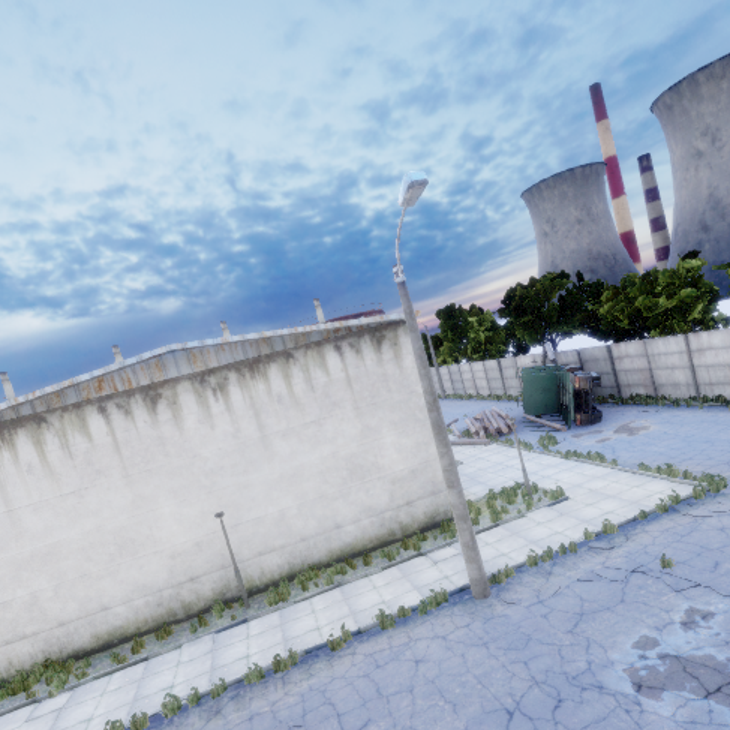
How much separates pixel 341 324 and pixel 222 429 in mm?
5436

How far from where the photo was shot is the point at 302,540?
54.7 ft

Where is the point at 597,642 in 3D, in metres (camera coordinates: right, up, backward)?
(4.83, -5.80, -9.49)

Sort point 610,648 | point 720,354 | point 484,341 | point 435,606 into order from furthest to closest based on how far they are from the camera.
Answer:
point 484,341
point 720,354
point 435,606
point 610,648

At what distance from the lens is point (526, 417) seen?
31.7 m

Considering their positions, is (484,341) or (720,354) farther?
(484,341)

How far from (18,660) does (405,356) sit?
1605 centimetres

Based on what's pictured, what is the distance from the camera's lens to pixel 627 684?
8222 mm

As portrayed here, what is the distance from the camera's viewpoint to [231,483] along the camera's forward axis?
1624cm

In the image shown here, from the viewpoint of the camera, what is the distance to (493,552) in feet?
48.2

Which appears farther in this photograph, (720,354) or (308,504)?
(720,354)

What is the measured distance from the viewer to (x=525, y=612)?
440 inches

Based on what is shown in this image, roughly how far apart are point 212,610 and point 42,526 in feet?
19.6

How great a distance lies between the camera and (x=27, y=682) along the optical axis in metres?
13.8

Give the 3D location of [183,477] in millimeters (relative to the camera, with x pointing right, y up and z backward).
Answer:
(-6101, -3846, -15886)

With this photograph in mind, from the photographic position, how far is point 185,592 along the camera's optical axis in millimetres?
15649

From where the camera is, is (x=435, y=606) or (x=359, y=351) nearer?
(x=435, y=606)

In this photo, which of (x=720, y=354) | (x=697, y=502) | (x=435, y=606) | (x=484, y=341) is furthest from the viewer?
(x=484, y=341)

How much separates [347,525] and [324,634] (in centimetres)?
484

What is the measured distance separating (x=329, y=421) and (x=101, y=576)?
29.3ft

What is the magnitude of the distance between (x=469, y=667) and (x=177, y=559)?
10409 millimetres

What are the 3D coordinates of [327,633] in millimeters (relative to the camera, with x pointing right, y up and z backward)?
(-1033, -7374, -12539)

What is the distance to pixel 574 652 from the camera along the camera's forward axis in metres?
9.36
